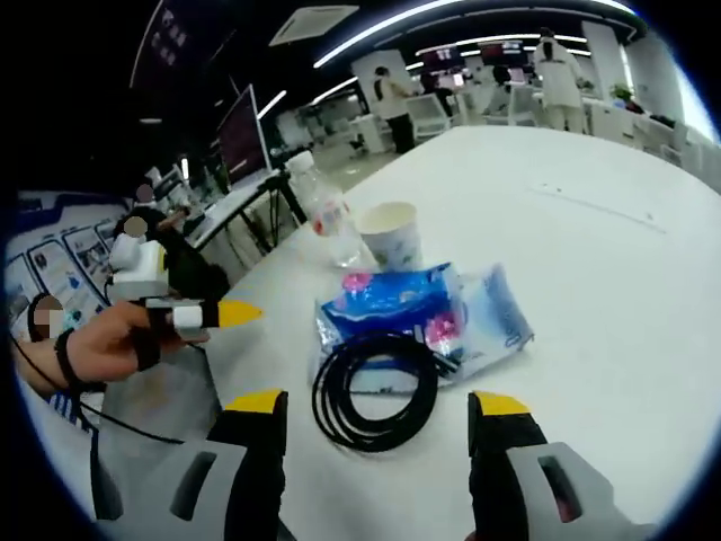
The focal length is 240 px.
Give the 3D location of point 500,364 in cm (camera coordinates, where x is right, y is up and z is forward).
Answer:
(11.3, -7.3, 17.9)

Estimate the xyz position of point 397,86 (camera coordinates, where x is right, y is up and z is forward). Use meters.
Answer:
(0.316, 2.413, 2.209)

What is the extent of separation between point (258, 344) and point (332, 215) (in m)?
0.21

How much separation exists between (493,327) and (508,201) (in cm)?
26.5

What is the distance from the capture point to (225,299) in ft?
1.50

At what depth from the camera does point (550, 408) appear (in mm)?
131

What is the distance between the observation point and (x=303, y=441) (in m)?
0.19

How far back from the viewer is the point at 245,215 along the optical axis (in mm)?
1283

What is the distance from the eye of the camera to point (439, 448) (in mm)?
148

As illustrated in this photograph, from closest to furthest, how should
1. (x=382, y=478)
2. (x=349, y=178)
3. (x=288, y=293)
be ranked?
(x=382, y=478) < (x=288, y=293) < (x=349, y=178)

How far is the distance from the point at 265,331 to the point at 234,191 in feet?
1.77

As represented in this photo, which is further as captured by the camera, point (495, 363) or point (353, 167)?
point (353, 167)

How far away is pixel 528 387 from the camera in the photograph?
153 mm

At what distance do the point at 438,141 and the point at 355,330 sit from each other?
0.81 m

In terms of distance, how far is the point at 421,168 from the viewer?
578 millimetres

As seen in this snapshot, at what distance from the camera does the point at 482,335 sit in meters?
0.19

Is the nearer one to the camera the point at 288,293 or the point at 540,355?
the point at 540,355
